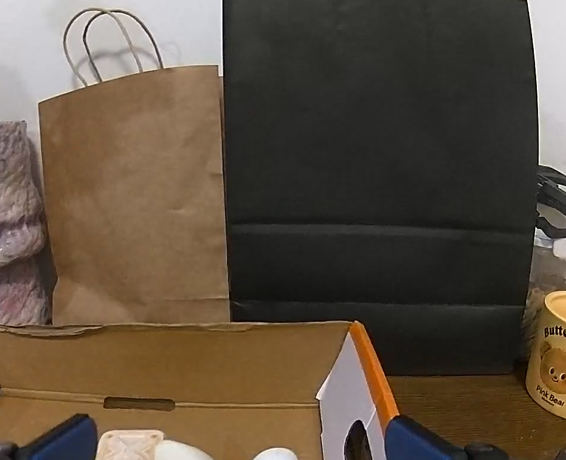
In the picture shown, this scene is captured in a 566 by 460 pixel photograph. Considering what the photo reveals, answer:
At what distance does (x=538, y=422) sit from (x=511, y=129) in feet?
0.749

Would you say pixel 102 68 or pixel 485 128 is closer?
pixel 485 128

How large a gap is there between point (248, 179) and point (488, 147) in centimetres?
19.2

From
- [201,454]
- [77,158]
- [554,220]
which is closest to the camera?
[201,454]

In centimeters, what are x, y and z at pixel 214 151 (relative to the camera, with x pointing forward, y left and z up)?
(39.6, 6.1, 7.2)

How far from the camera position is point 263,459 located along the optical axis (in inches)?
8.62

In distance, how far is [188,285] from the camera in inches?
15.70

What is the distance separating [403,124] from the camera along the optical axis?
329 millimetres

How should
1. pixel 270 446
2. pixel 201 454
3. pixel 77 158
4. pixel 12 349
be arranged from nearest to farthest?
pixel 201 454 → pixel 270 446 → pixel 12 349 → pixel 77 158

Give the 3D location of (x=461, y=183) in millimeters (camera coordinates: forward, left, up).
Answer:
(330, -140, 41)

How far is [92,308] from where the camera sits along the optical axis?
1.382 feet

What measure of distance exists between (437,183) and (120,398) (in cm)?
30.3

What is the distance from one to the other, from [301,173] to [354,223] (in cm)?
5.7

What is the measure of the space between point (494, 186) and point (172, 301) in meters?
0.300

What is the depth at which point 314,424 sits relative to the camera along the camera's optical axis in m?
0.291

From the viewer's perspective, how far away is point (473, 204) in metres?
0.331

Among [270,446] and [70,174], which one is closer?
[270,446]

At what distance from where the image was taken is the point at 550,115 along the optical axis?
0.417 m

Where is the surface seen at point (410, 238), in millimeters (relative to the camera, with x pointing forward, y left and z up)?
(342, -101, -4)

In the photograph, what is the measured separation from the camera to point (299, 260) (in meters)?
0.353

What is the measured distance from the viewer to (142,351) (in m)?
0.305

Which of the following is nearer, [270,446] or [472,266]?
[270,446]

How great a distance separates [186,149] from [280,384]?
0.724ft
